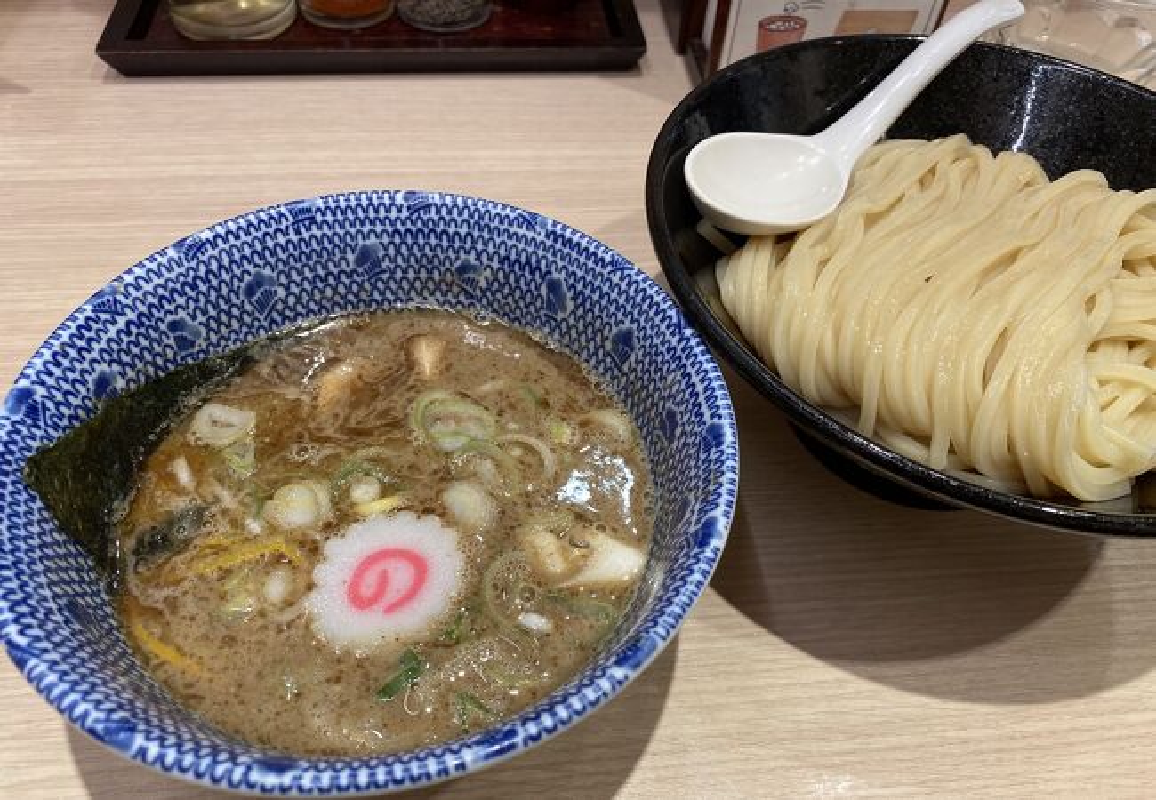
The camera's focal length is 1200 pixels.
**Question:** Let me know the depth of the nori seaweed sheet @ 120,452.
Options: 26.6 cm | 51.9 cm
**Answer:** 26.6 cm

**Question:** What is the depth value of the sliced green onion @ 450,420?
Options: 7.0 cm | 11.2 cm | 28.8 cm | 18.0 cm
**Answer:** 28.8 cm

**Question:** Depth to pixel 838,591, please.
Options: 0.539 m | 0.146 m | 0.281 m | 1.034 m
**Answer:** 0.281 m

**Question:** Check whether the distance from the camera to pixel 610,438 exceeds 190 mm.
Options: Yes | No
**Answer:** Yes

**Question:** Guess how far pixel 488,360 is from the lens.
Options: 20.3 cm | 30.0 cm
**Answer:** 30.0 cm

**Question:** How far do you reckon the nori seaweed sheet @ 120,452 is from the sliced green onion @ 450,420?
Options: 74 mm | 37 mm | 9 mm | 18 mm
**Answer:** 74 mm

